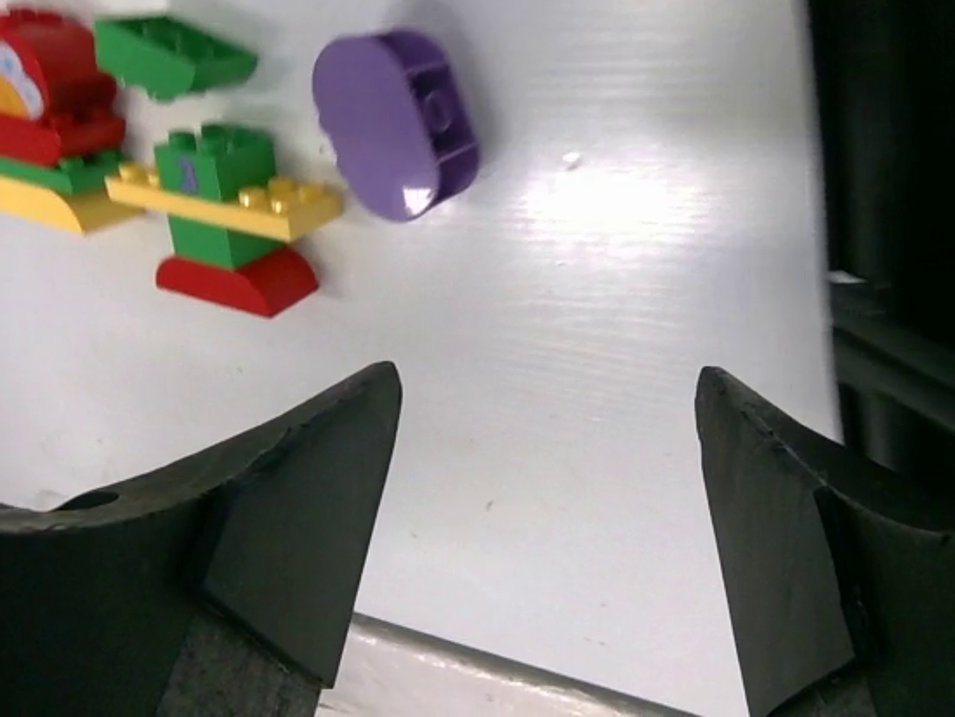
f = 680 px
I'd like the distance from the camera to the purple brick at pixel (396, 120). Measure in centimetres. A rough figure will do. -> 22
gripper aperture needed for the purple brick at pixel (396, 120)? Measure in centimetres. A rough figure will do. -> 5
